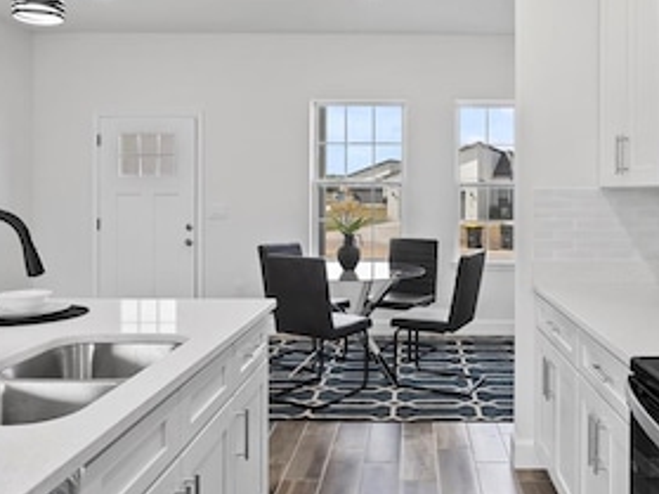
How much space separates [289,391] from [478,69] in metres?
3.35

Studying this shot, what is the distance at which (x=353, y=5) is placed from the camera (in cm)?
535

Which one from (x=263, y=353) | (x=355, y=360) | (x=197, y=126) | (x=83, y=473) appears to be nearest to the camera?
(x=83, y=473)

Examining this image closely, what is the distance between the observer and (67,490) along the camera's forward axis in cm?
124

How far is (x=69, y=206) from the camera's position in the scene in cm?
683

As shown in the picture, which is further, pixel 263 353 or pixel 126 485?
pixel 263 353

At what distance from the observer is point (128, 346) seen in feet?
7.08

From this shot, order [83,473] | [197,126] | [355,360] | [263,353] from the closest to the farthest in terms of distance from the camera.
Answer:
1. [83,473]
2. [263,353]
3. [355,360]
4. [197,126]

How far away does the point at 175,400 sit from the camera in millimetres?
1737

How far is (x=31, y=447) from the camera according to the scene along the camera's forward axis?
4.12 feet

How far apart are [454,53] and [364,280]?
8.70ft

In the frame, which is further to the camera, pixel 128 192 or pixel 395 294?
pixel 128 192

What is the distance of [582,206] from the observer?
10.3 feet

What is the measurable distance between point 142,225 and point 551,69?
4543 millimetres

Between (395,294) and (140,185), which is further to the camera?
(140,185)

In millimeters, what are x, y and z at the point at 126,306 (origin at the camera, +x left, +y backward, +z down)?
(714, -2673, 203)

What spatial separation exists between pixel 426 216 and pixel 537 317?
3183mm

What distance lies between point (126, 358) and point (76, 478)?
919 millimetres

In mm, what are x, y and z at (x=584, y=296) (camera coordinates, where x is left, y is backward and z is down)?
(-1034, -2741, 199)

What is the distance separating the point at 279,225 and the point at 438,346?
1812mm

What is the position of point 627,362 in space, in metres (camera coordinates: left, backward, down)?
(-0.76, -1.73, 0.29)

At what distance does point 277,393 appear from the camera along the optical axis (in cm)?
459

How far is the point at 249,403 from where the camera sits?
247 cm
